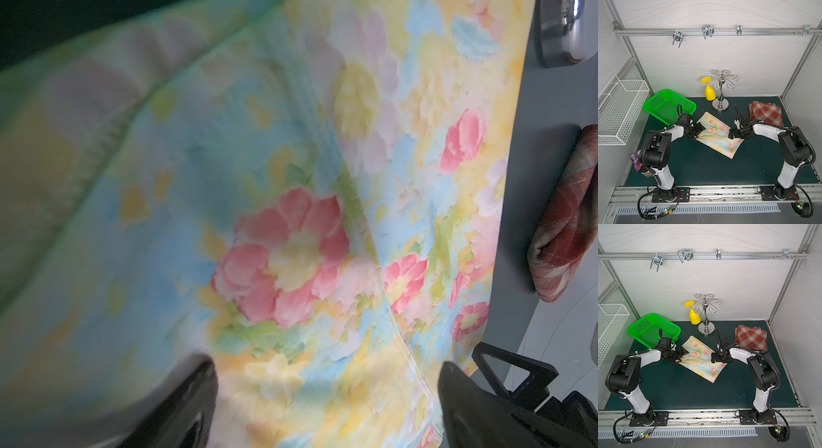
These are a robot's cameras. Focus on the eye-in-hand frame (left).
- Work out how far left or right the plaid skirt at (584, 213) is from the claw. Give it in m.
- Probably 0.34 metres to the right.
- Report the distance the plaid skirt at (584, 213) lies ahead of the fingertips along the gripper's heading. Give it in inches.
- About 10 inches along the axis.
